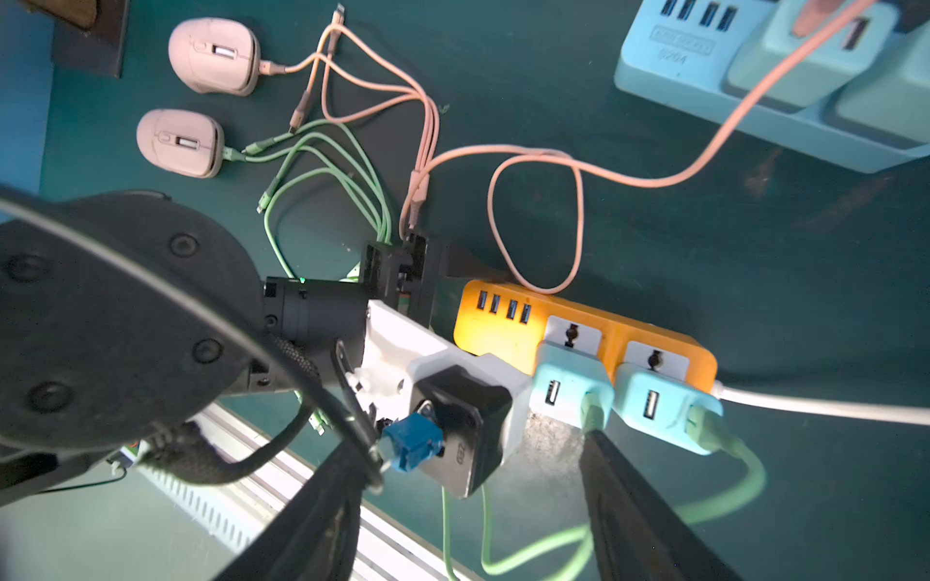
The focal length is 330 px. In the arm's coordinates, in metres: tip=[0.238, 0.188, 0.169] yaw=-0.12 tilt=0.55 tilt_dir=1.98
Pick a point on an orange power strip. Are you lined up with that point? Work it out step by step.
Orange power strip: pixel (508, 317)
Going straight down, the gripper lands at: (529, 345)
Gap right in the picture ≈ -0.008 m
Gap up in the picture ≈ 0.024 m
Picture right, in the arm's axes = (cos(yaw), sin(yaw)) = (cos(-0.12), sin(-0.12)) = (0.993, -0.120)
Picture up, in the arm's axes = (-sin(yaw), cos(yaw)) = (0.120, 0.993)
Move = gap right · picture right + gap up · picture up = -0.008 · (0.993, -0.120) + 0.024 · (0.120, 0.993) = (-0.005, 0.025) m
Goal = tip + move = (0.238, 0.188) + (-0.005, 0.025) = (0.233, 0.213) m
Length of the move = √((-0.005)² + 0.025²) = 0.025 m
Lined up (within 0.02 m)? 0.025 ≥ 0.02, so no
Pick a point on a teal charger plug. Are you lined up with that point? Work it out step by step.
Teal charger plug: pixel (654, 404)
Going straight down, the gripper lands at: (529, 345)
Gap right in the picture ≈ 0.070 m
Gap up in the picture ≈ -0.011 m
Picture right, in the arm's axes = (cos(yaw), sin(yaw)) = (cos(-0.12), sin(-0.12)) = (0.993, -0.120)
Picture up, in the arm's axes = (-sin(yaw), cos(yaw)) = (0.120, 0.993)
Move = gap right · picture right + gap up · picture up = 0.070 · (0.993, -0.120) + (-0.011) · (0.120, 0.993) = (0.068, -0.019) m
Goal = tip + move = (0.238, 0.188) + (0.068, -0.019) = (0.306, 0.169) m
Length of the move = √(0.068² + (-0.019)²) = 0.071 m
Lined up (within 0.02 m)? 0.071 ≥ 0.02, so no
